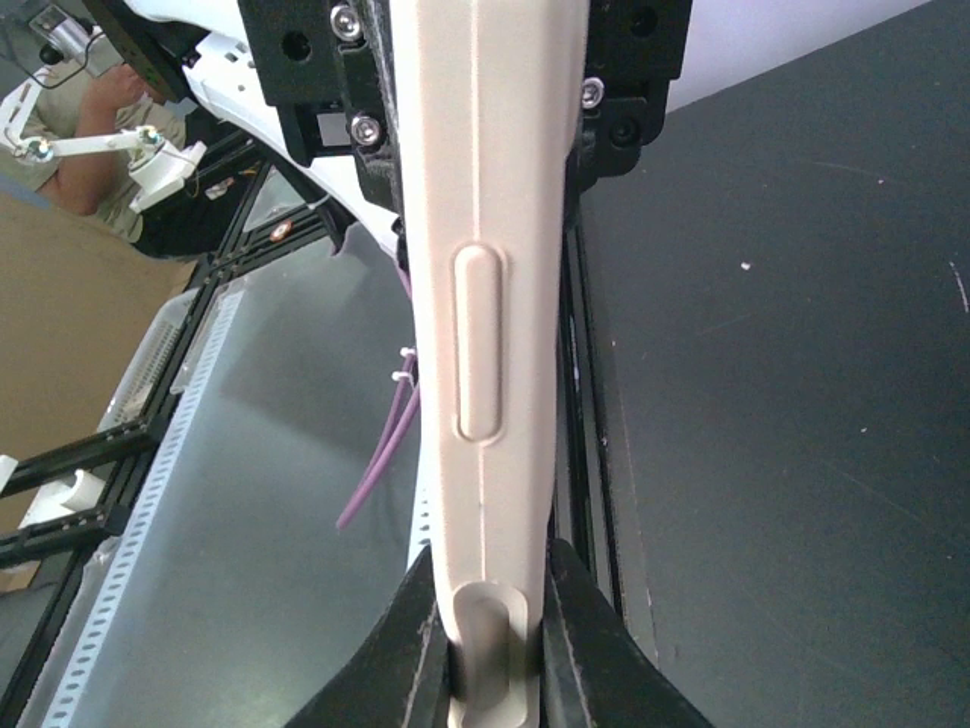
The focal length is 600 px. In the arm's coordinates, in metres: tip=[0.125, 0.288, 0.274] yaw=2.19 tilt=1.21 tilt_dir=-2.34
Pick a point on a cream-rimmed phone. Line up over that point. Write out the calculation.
Cream-rimmed phone: at (493, 304)
Spot straight below the gripper: below the picture
Gap right in the picture: about 0.026 m
Gap up in the picture: about -0.001 m
Picture right, in the arm's axes = (cos(yaw), sin(yaw)) = (cos(2.19), sin(2.19)) = (-0.580, 0.814)
Picture up, in the arm's axes = (-sin(yaw), cos(yaw)) = (-0.814, -0.580)
Move = gap right * picture right + gap up * picture up = 0.026 * (-0.580, 0.814) + (-0.001) * (-0.814, -0.580) = (-0.014, 0.022) m
Target = tip + move = (0.125, 0.288) + (-0.014, 0.022) = (0.111, 0.310) m
Length of the move = sqrt((-0.014)^2 + 0.022^2) = 0.026 m
Lined up before the move (within 0.02 m)? 0.026 >= 0.02, so no
